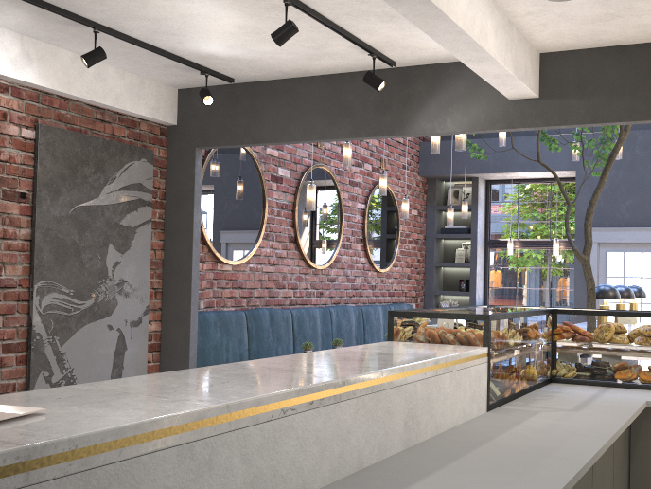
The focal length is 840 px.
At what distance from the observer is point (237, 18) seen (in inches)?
200

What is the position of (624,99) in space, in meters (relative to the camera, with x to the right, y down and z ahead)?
(1.92, -0.93, 5.40)

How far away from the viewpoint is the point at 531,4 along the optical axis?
4686 millimetres

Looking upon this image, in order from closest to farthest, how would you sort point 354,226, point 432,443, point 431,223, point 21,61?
point 432,443, point 21,61, point 354,226, point 431,223

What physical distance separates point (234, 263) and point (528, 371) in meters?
3.88

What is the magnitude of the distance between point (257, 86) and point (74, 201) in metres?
1.70

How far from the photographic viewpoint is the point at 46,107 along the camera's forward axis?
5.87 metres

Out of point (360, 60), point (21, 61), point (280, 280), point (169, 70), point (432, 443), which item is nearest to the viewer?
point (432, 443)

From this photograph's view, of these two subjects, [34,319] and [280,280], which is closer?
[34,319]

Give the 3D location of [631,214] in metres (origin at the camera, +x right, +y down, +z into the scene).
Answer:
(4.01, -0.39, 11.00)

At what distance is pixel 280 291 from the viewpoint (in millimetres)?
8771

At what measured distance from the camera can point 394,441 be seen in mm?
2873

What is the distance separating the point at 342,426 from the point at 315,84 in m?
4.31

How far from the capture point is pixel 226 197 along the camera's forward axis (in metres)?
7.82

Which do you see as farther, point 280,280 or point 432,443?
point 280,280

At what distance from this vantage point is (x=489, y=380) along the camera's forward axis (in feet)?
12.8

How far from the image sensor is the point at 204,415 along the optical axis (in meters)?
1.88

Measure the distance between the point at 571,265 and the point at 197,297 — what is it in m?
6.88

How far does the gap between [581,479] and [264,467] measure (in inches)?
65.0

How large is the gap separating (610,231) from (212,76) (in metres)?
6.57

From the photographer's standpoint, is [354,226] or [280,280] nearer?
[280,280]

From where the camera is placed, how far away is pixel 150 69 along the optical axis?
251 inches

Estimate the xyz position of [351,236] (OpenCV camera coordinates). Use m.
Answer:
(0.32, -0.10, 10.32)
